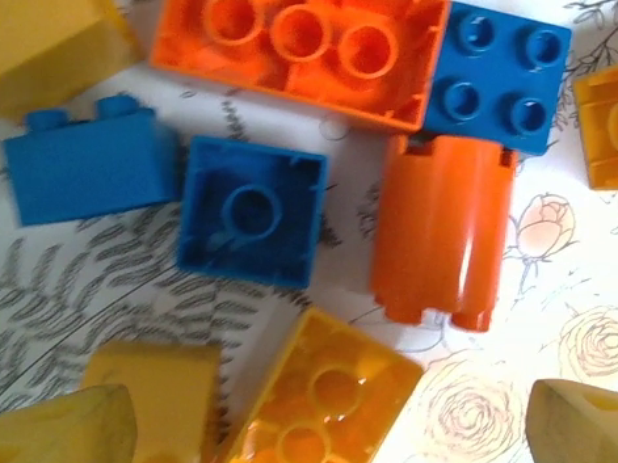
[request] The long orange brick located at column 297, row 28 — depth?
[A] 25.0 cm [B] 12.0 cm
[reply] B
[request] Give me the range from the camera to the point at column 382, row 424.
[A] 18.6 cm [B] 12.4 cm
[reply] B
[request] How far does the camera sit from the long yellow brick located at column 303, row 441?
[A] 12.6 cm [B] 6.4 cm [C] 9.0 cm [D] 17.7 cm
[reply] A
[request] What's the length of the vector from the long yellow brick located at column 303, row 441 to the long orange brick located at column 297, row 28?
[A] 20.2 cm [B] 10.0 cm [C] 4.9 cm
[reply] B
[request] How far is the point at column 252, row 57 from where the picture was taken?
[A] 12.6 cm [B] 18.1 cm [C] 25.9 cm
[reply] A
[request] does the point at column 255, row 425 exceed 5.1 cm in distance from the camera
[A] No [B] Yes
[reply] B
